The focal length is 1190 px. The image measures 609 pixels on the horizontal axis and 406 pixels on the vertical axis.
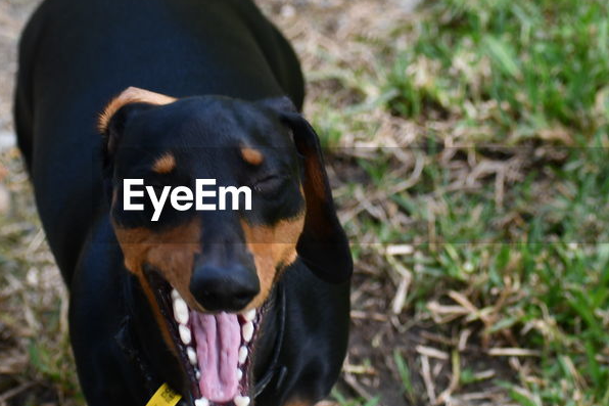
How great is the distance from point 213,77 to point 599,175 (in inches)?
58.2

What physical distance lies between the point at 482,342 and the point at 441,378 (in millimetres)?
155

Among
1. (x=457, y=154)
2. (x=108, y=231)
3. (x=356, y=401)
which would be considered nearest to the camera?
(x=108, y=231)

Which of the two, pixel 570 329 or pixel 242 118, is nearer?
pixel 242 118

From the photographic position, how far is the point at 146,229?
200cm

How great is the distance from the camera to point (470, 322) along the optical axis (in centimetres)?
325

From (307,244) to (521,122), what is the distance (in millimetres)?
1568

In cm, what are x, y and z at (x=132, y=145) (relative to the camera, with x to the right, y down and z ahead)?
(-29, -10, 202)

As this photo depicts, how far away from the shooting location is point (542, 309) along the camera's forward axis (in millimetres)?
3177

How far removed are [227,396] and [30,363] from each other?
1.19 metres

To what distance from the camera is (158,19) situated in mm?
2649

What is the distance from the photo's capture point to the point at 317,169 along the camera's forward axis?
219 cm

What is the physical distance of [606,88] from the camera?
3718 millimetres

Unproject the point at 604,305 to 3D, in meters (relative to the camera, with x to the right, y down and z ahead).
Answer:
(0.80, 0.27, 3.21)

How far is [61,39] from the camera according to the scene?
277cm

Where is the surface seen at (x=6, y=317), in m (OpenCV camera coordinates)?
(-0.82, 0.31, 3.26)

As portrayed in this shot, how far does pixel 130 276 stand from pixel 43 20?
3.26 feet

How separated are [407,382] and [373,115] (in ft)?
3.28

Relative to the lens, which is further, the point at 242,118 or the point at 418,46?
the point at 418,46

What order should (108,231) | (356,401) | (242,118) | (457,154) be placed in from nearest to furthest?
1. (242,118)
2. (108,231)
3. (356,401)
4. (457,154)

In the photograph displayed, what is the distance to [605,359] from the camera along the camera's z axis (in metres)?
3.12

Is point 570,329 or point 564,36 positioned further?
point 564,36

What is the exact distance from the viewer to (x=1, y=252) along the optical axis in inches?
137
